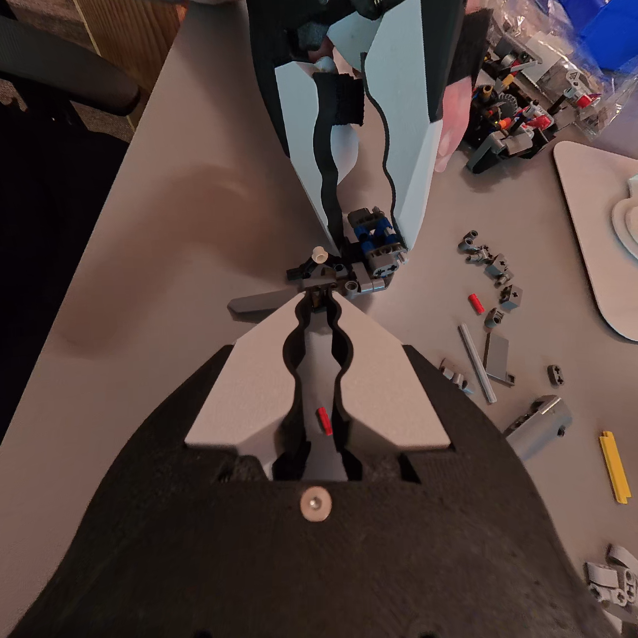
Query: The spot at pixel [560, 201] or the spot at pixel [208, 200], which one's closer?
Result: The spot at pixel [208, 200].
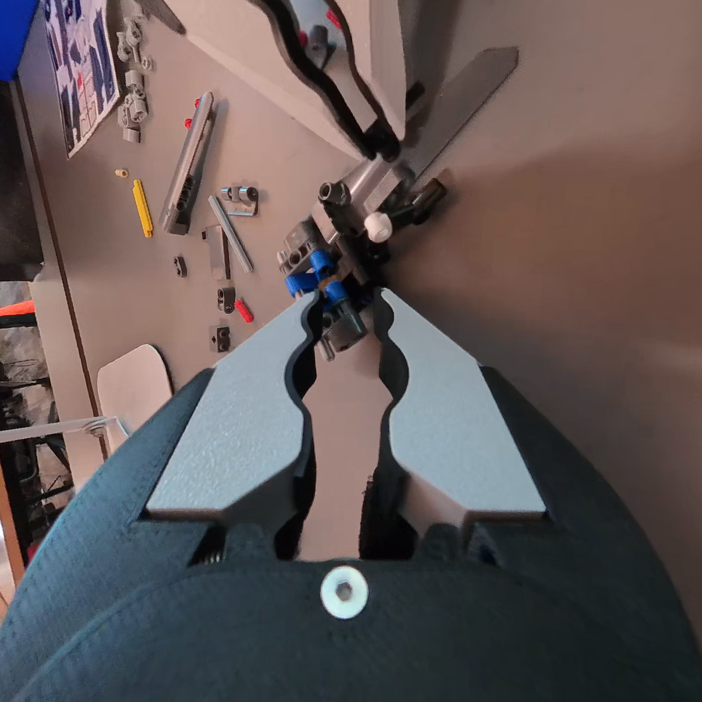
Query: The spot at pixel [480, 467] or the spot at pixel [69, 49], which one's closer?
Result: The spot at pixel [480, 467].
